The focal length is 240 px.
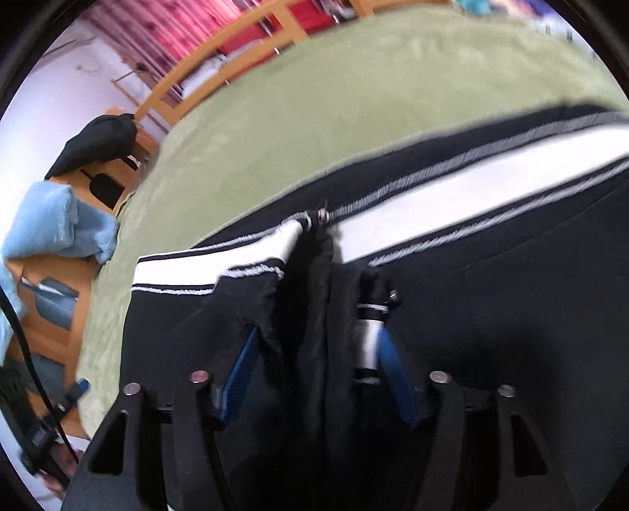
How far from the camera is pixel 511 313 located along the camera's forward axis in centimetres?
8.7

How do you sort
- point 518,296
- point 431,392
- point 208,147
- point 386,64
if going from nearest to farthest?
point 431,392 → point 518,296 → point 386,64 → point 208,147

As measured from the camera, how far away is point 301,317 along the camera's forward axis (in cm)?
11.4

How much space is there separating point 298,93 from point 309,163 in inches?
9.12

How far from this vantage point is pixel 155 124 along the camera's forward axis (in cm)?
155.9

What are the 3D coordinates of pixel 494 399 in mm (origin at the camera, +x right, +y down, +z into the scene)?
(56, 42, 53)

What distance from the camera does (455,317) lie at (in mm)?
98

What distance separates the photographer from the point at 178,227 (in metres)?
0.309

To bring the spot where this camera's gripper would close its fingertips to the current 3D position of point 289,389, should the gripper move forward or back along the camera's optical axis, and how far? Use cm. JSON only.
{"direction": "back", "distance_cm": 2.8}

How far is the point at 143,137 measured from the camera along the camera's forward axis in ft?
2.773

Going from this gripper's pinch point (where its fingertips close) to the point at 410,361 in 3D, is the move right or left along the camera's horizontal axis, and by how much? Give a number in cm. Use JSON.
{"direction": "right", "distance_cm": 3.1}

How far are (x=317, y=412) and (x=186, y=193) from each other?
398 mm

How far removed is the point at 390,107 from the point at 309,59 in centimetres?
44.0

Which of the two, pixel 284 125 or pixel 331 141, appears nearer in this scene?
pixel 331 141

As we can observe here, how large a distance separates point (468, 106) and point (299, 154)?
181 mm

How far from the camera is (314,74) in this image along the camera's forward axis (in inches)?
14.12

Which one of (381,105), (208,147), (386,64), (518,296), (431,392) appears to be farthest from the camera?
(208,147)

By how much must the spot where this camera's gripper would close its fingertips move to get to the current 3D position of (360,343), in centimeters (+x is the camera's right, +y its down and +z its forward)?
(1.7, -0.3, -2.7)

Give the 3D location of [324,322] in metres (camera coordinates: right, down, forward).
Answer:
(0.002, 0.026, 0.110)

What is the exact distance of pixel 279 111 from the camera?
0.330m

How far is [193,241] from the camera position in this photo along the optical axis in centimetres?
26.2

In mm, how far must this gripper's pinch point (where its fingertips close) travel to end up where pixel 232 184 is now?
230

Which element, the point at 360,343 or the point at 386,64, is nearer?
the point at 360,343

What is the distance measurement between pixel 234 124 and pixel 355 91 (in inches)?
11.26

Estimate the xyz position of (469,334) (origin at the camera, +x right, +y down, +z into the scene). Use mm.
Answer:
(70, 31, 93)

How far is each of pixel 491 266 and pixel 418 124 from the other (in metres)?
0.148

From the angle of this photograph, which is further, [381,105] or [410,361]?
[381,105]
